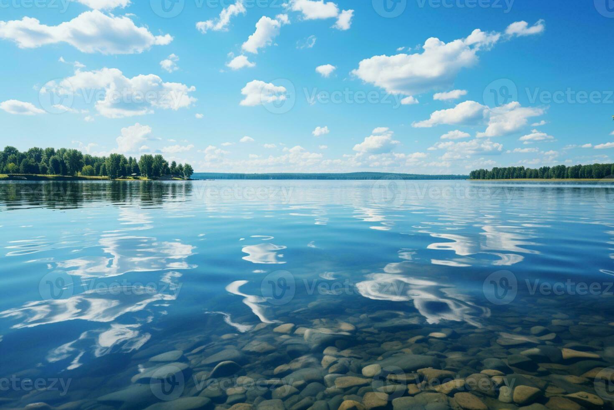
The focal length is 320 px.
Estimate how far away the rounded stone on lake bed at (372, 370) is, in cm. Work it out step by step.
Edges: (361, 373), (381, 367)
Actual span ≈ 35.2 cm
Span in the image = √((381 − 361)² + (373 − 367)²) = 21 px
Depth = focal length × actual span / span in the image = 320 × 35.2 / 21 = 536.4 cm
